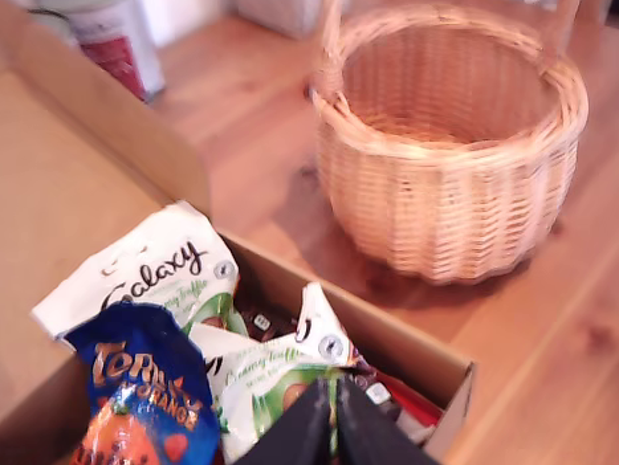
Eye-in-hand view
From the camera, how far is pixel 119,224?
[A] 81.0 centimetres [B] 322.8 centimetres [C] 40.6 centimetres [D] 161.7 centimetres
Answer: [C]
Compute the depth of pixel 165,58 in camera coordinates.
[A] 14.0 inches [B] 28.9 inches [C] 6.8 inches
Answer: [B]
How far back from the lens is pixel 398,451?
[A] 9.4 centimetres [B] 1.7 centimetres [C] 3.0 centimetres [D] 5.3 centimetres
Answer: [A]
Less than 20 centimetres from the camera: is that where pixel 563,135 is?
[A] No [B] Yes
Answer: [A]
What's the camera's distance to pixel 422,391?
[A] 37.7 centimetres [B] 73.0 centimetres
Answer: [A]
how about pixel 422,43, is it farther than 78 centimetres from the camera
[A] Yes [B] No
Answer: [B]
